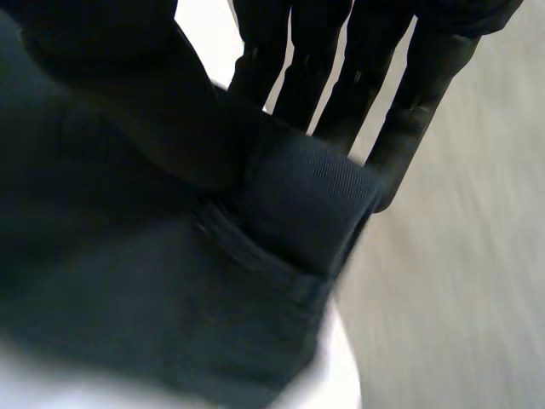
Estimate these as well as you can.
Q: I want to know how far the spot at [414, 111] is from the spot at [517, 104]. [centimeters]
A: Roughly 56 centimetres.
Q: the camera and the spot at [521, 372] less than 30 centimetres apart?
A: no
Q: Determine whether the spot at [414, 111] is located at a distance greater than 7 centimetres from the camera.
A: yes
